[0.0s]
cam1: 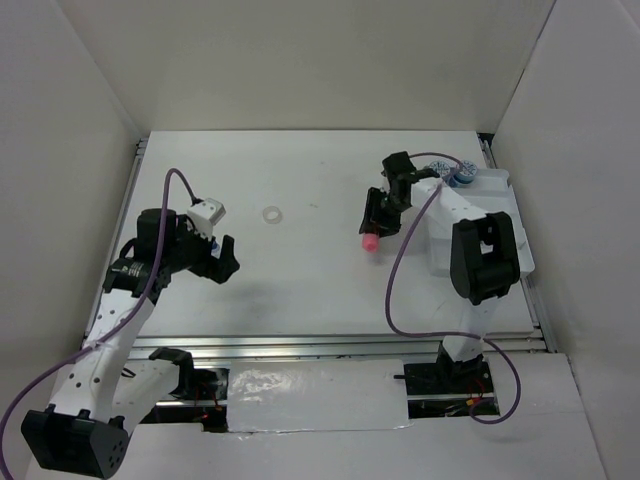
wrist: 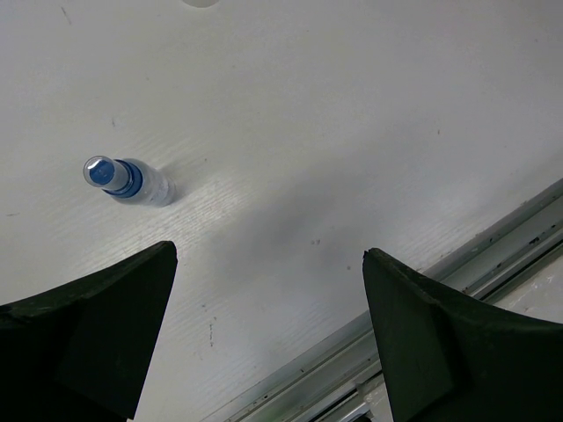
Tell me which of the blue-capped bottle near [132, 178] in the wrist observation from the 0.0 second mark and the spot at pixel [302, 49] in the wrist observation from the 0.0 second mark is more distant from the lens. spot at pixel [302, 49] in the wrist observation from the 0.0 second mark
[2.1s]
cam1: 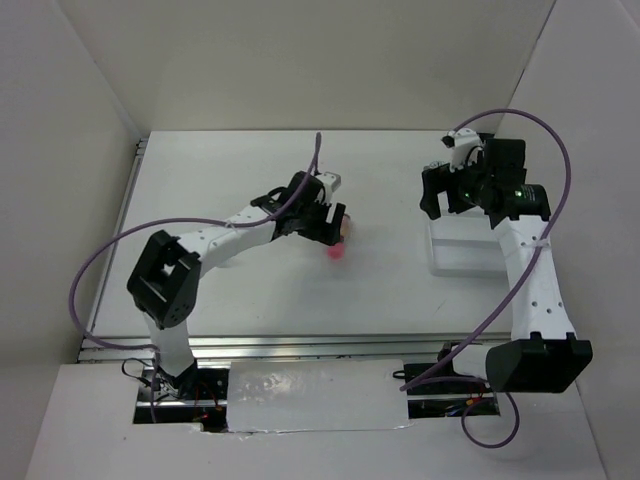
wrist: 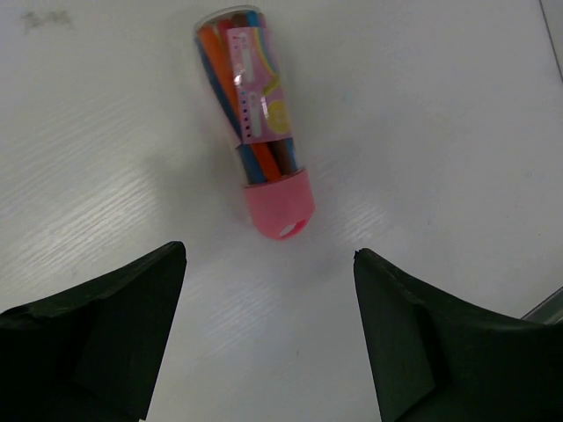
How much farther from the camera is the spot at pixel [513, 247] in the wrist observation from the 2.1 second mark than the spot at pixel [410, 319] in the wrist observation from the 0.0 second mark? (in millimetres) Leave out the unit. 201
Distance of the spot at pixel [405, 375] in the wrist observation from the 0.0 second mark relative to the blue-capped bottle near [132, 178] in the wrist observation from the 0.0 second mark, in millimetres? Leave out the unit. 178
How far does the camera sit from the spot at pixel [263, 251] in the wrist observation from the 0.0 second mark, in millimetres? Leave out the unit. 318
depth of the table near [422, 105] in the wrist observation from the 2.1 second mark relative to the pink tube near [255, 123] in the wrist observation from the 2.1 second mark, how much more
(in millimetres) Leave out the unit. 62
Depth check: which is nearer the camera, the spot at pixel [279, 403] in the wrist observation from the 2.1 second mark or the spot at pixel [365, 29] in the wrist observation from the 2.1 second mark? spot at pixel [365, 29] in the wrist observation from the 2.1 second mark
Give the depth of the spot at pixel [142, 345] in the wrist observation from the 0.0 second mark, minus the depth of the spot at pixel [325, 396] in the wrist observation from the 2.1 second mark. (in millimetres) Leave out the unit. -164
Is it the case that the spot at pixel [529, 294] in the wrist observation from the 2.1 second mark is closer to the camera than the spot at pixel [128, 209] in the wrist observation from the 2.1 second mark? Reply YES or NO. NO
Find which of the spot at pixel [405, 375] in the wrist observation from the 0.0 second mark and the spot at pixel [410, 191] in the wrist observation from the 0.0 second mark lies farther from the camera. spot at pixel [410, 191] in the wrist observation from the 0.0 second mark
